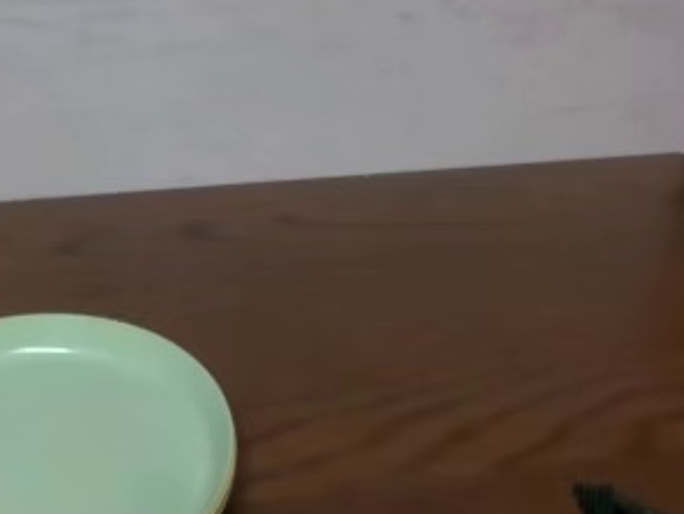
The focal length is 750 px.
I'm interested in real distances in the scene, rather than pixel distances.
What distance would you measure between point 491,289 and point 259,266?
14.9 cm

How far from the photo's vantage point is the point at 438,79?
2.109 ft

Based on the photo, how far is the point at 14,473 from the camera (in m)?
0.310

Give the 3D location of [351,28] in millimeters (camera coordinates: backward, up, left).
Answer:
(-598, 175, -4)

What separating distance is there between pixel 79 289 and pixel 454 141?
0.357m

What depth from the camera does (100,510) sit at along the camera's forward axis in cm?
29.9

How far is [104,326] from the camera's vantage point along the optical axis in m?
0.378

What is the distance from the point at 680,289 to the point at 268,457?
0.313 metres

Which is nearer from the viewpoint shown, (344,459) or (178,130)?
(344,459)

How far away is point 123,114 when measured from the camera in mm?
567

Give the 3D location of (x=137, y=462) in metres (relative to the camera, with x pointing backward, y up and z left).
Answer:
(-0.324, -0.093, 0.092)

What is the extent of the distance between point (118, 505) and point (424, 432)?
0.153 meters

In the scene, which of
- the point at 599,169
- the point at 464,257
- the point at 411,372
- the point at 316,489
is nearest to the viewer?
the point at 316,489

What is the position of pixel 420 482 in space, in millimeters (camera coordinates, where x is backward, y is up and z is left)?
(-345, -102, -34)

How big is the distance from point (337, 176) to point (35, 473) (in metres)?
0.402

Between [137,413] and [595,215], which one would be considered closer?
[137,413]

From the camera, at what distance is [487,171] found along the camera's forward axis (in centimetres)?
68.6

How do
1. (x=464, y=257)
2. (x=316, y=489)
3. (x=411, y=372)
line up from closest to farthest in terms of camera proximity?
(x=316, y=489)
(x=411, y=372)
(x=464, y=257)

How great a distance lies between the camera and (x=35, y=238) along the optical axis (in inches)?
20.22

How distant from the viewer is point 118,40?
0.541m

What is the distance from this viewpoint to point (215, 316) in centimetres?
44.7

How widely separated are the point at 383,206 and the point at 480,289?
0.133 meters

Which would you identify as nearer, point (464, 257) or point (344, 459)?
point (344, 459)
